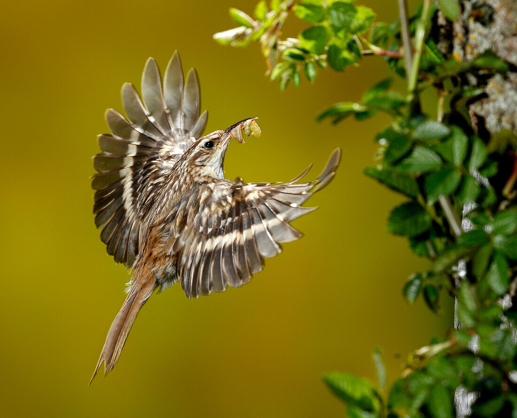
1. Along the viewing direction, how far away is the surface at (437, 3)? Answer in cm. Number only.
35.3
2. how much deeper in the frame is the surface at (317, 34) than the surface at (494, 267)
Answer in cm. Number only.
7.5
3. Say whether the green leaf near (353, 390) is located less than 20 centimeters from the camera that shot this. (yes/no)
No.
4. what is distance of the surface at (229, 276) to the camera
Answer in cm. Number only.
43.0
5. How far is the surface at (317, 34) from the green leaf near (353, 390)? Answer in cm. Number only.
21.0
